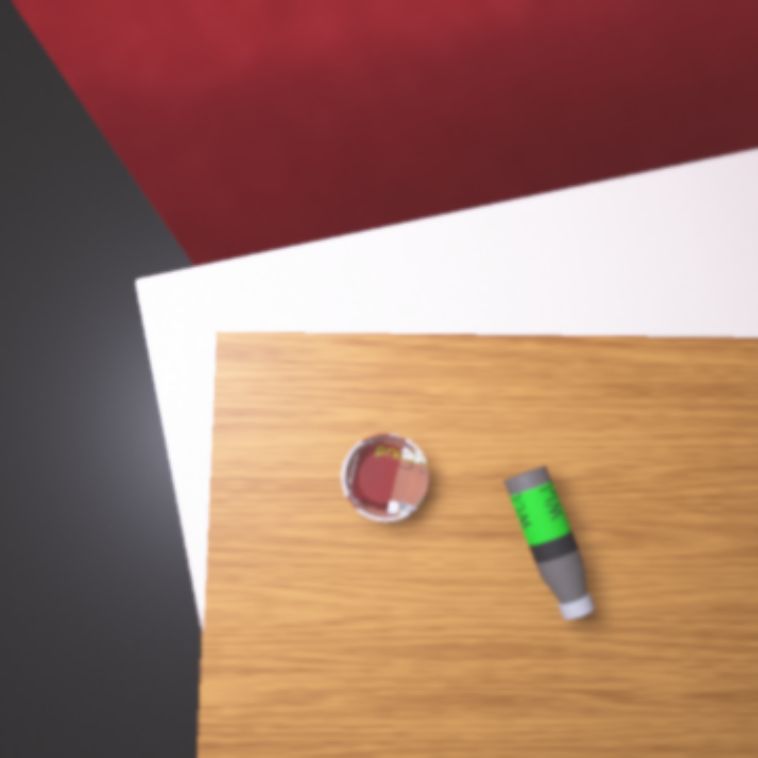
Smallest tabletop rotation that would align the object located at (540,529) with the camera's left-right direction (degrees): 70°
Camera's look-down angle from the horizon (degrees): 81°
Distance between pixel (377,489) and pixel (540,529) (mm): 154 millimetres
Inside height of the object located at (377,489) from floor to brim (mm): 18 millimetres
